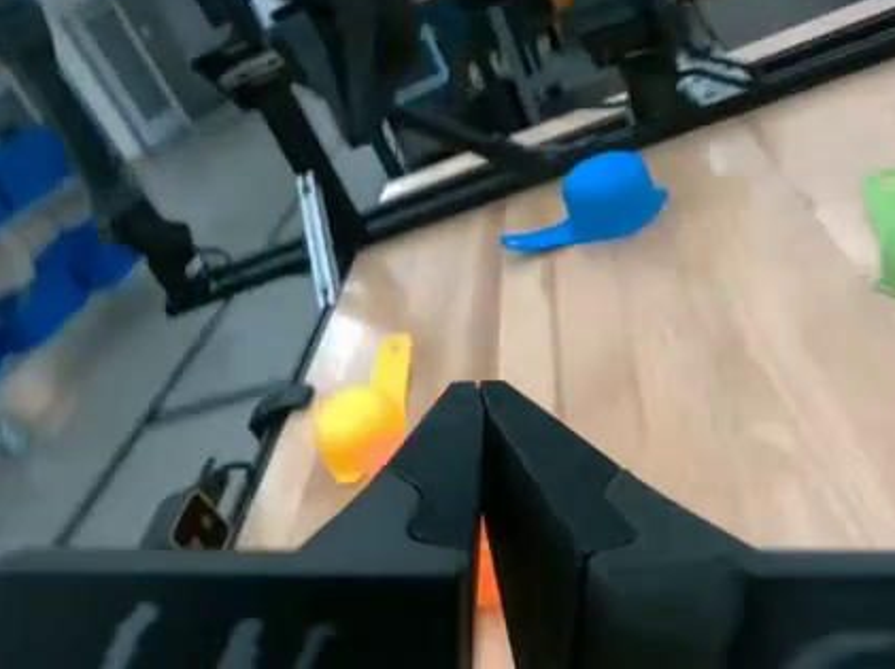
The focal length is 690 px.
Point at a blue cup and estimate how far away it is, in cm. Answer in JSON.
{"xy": [606, 200], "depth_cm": 54.7}
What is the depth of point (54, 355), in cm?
339.1
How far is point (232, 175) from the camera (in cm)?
484.1
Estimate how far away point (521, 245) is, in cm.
59.8
